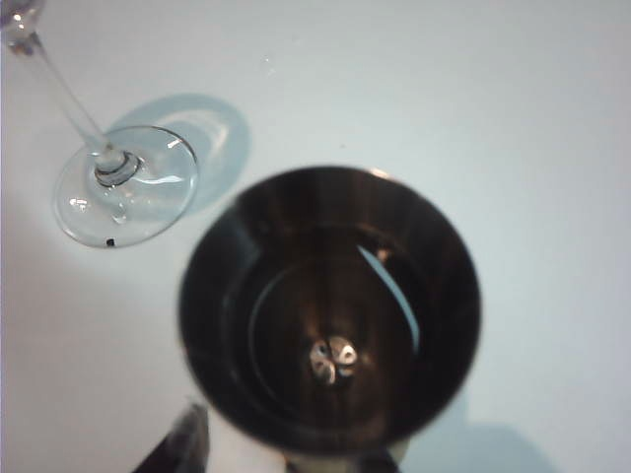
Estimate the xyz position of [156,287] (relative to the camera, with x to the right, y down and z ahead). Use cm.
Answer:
(-7.4, 2.3, 20.1)

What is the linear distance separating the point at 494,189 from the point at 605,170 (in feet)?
0.176

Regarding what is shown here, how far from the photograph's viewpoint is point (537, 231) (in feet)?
0.659

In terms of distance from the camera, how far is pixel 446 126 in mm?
234

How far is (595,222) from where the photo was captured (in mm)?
201

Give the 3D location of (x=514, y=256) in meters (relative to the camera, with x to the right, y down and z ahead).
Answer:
(0.084, 0.009, 0.196)

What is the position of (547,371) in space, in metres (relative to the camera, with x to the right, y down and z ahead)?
(0.086, 0.052, 0.172)

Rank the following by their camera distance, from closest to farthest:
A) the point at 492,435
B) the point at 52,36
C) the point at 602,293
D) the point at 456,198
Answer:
the point at 492,435, the point at 602,293, the point at 456,198, the point at 52,36

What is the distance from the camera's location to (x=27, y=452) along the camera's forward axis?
0.559ft

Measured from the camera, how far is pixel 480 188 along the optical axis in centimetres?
21.4

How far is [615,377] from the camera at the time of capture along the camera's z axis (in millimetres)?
169

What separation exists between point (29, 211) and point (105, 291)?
67 millimetres

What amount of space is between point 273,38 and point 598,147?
0.192 meters

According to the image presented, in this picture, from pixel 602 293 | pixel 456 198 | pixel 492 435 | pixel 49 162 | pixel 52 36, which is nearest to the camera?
pixel 492 435

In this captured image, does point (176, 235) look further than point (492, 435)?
Yes

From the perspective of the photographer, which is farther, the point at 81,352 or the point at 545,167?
the point at 545,167

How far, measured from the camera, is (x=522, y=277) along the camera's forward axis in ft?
0.626

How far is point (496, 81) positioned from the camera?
247mm

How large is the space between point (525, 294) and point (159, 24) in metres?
0.271

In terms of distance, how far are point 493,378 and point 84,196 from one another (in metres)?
0.205

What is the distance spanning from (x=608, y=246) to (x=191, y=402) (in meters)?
0.186

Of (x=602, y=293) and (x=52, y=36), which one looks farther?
(x=52, y=36)

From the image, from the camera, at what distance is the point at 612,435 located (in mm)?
159
